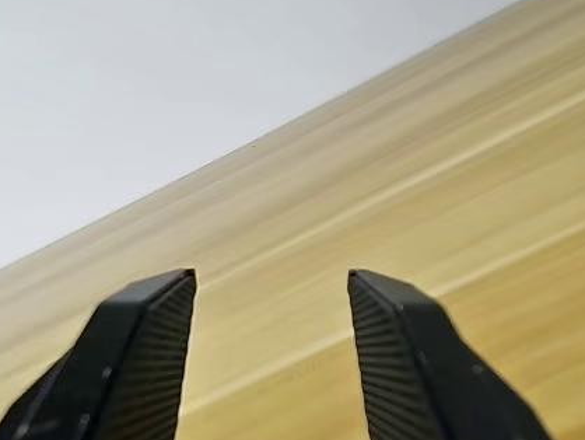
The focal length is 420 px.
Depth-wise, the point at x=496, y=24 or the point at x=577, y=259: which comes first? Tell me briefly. The point at x=577, y=259, by the look of it.
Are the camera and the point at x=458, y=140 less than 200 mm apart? No.
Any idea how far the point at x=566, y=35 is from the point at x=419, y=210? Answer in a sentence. I get 296 mm.
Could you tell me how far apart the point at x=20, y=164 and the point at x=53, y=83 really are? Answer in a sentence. I get 116 mm.
